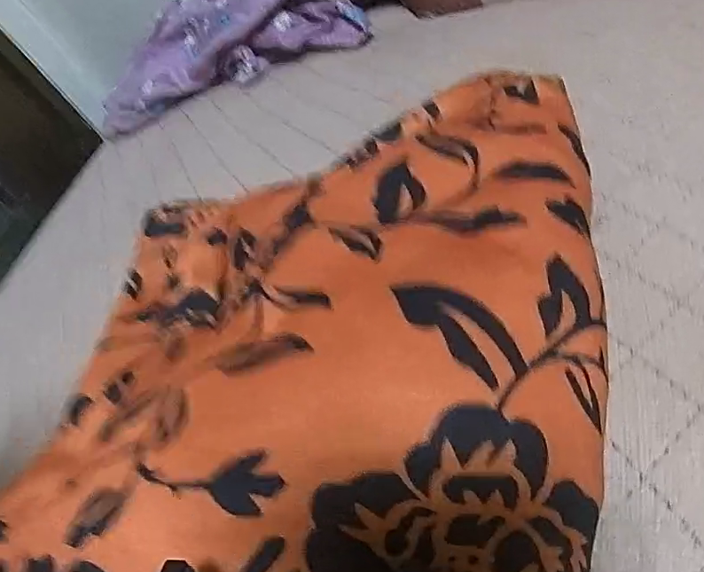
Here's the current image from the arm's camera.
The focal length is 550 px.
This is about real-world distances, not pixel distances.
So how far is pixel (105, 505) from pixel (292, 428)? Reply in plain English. The direct distance between pixel (105, 505) and pixel (292, 428) works out to 0.066 m.
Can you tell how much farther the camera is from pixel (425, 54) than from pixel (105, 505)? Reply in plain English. The extra depth of pixel (425, 54) over pixel (105, 505) is 0.341 m.
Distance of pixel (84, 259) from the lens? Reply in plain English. Pixel (84, 259) lies at roughly 0.492 m from the camera.
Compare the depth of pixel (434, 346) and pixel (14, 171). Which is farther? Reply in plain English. Of pixel (434, 346) and pixel (14, 171), the more remote from the camera is pixel (14, 171).
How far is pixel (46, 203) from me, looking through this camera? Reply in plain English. In this image, the depth of pixel (46, 203) is roughly 1.064 m.
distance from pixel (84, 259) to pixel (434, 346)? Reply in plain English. The straight-line distance between pixel (84, 259) and pixel (434, 346) is 0.445 m.
